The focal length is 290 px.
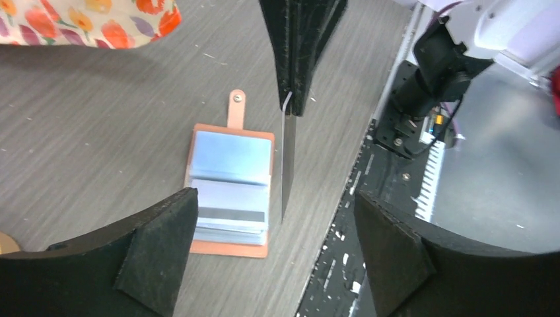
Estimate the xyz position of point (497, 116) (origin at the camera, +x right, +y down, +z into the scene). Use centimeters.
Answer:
(40.7, -8.2, 52.7)

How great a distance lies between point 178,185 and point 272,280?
0.154 metres

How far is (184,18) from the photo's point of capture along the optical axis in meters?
0.445

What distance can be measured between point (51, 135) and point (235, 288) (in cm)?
27.4

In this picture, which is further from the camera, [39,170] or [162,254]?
[39,170]

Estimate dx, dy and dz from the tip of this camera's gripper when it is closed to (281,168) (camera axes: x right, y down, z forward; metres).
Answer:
(0.005, -0.008, 0.228)

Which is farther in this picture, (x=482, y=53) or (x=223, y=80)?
(x=223, y=80)

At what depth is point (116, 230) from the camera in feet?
0.292

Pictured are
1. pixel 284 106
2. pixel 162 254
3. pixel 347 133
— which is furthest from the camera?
pixel 347 133

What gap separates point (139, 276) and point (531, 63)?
31.91 inches

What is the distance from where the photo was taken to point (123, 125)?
35.1 centimetres

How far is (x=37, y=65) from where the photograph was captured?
355 millimetres

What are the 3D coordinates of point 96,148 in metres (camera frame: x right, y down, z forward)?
(-0.215, -0.013, 0.331)

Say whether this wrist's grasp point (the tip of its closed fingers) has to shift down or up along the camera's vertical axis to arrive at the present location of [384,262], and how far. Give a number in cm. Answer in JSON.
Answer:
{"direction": "down", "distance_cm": 2.1}

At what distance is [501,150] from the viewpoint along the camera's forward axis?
19.36 inches

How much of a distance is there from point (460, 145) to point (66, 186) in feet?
1.841

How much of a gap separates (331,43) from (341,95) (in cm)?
11.1

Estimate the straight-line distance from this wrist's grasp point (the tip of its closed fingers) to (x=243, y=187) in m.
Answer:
0.196

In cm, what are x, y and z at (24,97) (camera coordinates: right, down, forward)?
(-30.4, -7.5, 33.6)

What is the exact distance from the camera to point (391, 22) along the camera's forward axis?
57.2 cm

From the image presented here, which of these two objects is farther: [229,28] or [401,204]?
[229,28]

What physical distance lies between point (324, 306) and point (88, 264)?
30.7 cm

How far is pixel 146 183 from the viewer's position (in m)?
0.330

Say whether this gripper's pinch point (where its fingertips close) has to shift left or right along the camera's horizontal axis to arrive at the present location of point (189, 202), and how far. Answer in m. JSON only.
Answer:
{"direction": "left", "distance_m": 0.041}

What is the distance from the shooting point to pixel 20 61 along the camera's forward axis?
353 mm

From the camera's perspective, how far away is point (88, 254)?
65 mm

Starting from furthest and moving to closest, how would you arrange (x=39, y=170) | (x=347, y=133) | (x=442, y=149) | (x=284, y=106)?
(x=442, y=149) → (x=347, y=133) → (x=39, y=170) → (x=284, y=106)
